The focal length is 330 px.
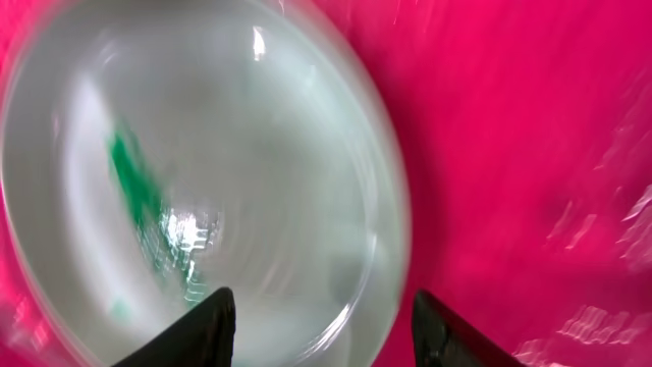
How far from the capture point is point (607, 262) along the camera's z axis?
0.10 m

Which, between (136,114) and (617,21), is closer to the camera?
(617,21)

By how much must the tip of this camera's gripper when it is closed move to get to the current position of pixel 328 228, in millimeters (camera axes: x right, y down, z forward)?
(2, -18, 26)

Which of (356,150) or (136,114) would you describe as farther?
(136,114)

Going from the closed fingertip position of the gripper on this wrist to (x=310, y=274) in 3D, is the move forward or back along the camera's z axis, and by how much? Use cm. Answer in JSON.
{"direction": "forward", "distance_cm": 3.0}

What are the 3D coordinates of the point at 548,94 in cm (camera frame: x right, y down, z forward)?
(6.5, -2.5, 9.4)

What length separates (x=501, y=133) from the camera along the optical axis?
0.329ft

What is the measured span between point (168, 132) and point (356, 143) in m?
0.08

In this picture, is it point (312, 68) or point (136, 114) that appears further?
point (136, 114)

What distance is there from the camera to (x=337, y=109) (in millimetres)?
113

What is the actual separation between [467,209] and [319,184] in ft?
0.17

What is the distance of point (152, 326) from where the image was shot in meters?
0.15

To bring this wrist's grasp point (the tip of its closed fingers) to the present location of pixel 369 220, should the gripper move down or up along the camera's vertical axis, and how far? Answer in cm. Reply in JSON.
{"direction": "up", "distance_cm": 2.1}

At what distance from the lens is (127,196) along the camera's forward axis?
14.3 centimetres

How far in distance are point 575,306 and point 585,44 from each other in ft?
0.26

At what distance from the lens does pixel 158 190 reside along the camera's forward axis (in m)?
0.14

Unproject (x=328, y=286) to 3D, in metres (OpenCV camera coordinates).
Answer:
(0.002, 0.040, 0.125)

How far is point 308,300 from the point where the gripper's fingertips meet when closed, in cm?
3.4

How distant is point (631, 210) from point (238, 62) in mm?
131

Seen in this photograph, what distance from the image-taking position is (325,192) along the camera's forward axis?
4.67 inches

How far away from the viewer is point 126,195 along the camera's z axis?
143 mm

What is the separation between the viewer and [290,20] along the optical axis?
11.1cm

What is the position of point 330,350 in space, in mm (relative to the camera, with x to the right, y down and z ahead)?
(3, 66, 129)

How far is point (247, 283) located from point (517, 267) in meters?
0.10

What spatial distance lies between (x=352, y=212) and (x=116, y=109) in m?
0.11
